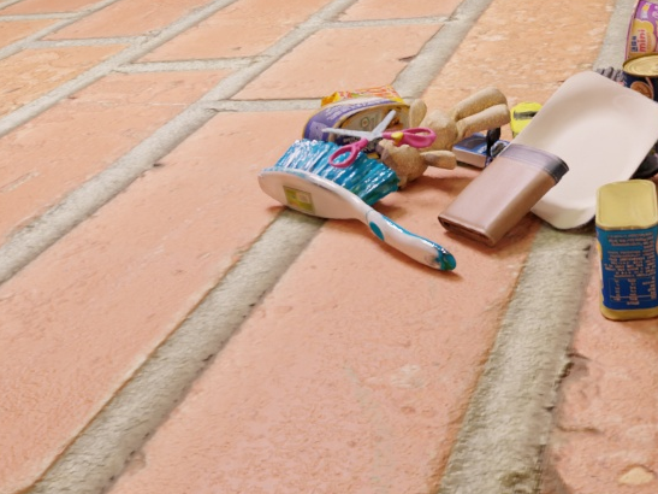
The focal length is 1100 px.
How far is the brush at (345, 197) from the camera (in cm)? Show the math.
Opposite edges: (258, 176), (455, 259)
Real size parallel to the image plane ≈ 21.8 cm
Apparent size = √((455 - 258)² + (259 - 176)²) = 214 px
Distance from the camera = focal length · real size / apparent size = 1100 · 21.8 / 214 = 112.1 cm
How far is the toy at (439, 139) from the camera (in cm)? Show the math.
Opposite edges: (398, 186), (504, 96)
Real size parallel to the image plane ≈ 15.4 cm
Apparent size = √((504 - 398)² + (186 - 96)²) = 139 px
Distance from the camera = focal length · real size / apparent size = 1100 · 15.4 / 139 = 121.9 cm
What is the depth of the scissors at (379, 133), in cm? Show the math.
Opposite edges: (329, 160), (434, 132)
Real size parallel to the image plane ≈ 11.5 cm
Apparent size = √((434 - 329)² + (160 - 132)²) = 109 px
Distance from the camera = focal length · real size / apparent size = 1100 · 11.5 / 109 = 116.1 cm
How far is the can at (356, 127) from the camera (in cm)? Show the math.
Opposite edges: (330, 162), (409, 106)
Real size parallel to the image plane ≈ 11.2 cm
Apparent size = √((409 - 330)² + (162 - 106)²) = 97 px
Distance from the camera = focal length · real size / apparent size = 1100 · 11.2 / 97 = 127.0 cm
